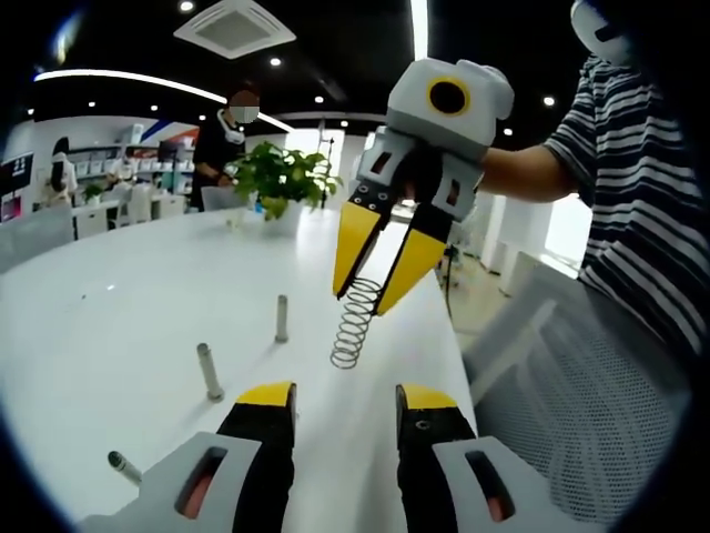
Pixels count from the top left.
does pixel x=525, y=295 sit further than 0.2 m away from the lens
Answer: Yes
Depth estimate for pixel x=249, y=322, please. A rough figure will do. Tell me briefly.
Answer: Somewhere near 0.3 m.
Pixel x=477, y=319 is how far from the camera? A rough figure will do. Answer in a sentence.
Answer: Its depth is about 2.2 m.
